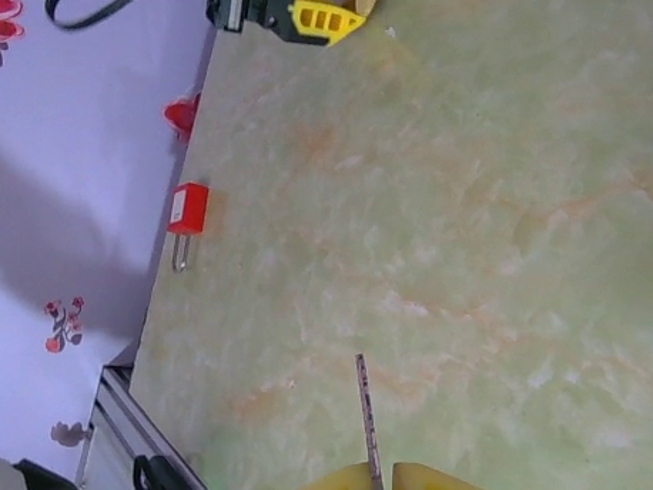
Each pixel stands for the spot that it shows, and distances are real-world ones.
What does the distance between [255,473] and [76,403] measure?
398 mm

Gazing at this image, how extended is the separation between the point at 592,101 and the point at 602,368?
11.6 cm

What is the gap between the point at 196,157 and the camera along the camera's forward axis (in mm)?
597

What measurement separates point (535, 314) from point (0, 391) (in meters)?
0.628

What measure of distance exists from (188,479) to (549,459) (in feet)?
1.115

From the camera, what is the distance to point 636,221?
8.27 inches

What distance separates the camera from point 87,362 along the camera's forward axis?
2.272ft

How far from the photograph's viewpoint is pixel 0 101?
0.612m

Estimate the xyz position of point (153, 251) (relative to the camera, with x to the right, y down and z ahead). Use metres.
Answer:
(-0.215, 0.009, 0.717)

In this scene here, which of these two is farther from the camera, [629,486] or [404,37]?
[404,37]

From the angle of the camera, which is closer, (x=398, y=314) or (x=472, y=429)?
(x=472, y=429)

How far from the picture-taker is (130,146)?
686mm

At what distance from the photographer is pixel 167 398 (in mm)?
533

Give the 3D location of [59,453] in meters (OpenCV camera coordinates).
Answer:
(-0.326, 0.256, 0.693)

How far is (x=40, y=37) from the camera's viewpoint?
2.041 feet

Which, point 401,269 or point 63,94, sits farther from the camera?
point 63,94

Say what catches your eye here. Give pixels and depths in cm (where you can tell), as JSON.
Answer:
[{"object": "small red padlock", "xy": [186, 210], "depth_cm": 54.1}, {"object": "thin key", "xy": [369, 420]}]

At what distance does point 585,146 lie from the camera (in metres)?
0.236
